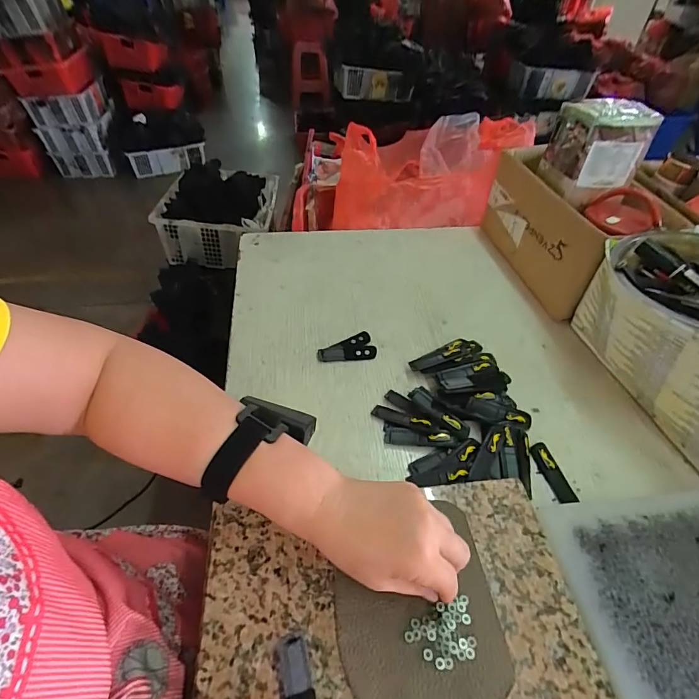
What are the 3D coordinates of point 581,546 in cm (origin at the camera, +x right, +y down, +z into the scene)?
(20.4, 17.3, 35.1)

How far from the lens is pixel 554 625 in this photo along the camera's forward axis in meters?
0.31

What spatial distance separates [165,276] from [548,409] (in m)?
1.02

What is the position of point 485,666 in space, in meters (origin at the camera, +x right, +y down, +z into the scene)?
(0.100, 0.232, 0.292)

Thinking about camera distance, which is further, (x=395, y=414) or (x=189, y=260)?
(x=189, y=260)

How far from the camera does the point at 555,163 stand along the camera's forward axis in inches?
23.89

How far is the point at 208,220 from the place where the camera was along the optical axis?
3.937 feet

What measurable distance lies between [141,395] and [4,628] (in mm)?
141

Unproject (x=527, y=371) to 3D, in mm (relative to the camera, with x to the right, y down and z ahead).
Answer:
(241, 29, 541)

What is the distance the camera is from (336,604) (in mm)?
317

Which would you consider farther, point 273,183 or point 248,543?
point 273,183

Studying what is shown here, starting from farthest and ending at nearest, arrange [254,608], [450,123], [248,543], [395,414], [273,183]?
[273,183]
[450,123]
[395,414]
[248,543]
[254,608]

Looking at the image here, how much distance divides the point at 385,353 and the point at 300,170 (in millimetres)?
1115

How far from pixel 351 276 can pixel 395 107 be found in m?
2.26

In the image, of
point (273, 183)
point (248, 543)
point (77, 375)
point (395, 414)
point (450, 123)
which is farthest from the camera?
point (273, 183)

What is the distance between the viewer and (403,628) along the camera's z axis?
0.31 metres

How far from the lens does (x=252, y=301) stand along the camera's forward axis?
61.4 cm

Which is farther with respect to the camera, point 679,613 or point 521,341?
point 521,341

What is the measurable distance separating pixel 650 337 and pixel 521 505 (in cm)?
24.2

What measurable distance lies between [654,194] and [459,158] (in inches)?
20.13

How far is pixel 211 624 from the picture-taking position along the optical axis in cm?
30.4

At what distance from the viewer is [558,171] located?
23.69 inches

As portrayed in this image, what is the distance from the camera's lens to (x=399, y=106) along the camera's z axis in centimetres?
242.9
